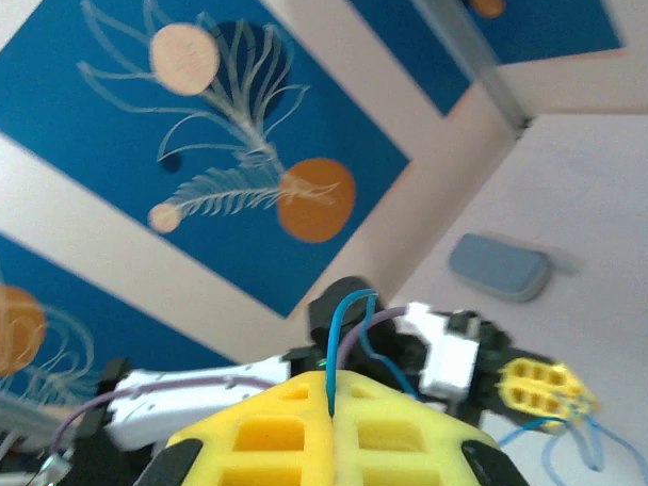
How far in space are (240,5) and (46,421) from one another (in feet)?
2.539

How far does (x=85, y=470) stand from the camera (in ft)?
1.363

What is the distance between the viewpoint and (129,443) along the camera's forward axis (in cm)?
41.4

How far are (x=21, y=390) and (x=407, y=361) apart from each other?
0.679 metres

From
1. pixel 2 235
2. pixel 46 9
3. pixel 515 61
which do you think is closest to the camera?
pixel 46 9

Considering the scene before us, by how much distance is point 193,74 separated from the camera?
26.09 inches

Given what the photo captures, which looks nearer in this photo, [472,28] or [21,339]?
[21,339]

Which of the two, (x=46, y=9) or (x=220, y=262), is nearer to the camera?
(x=46, y=9)

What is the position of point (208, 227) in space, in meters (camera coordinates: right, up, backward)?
(-0.203, 0.027, -0.735)

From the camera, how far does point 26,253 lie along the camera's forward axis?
645 millimetres

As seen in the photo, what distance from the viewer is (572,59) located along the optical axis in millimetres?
684

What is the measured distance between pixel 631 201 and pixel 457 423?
2.239 ft

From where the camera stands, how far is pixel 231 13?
65.9 centimetres

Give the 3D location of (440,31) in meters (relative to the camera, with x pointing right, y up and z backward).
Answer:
(0.223, 0.404, -0.794)

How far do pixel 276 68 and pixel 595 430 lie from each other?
682 mm

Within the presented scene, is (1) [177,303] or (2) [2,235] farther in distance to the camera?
(1) [177,303]

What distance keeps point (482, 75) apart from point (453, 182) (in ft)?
0.731

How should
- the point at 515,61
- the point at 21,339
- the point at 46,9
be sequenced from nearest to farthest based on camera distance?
the point at 46,9
the point at 21,339
the point at 515,61

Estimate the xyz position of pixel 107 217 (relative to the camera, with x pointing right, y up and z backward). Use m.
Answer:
(-0.349, 0.040, -0.672)

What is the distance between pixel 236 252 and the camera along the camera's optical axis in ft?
2.513

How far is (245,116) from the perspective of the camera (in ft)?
2.325

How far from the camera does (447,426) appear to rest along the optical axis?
0.067m

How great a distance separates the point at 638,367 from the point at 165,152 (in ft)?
2.336
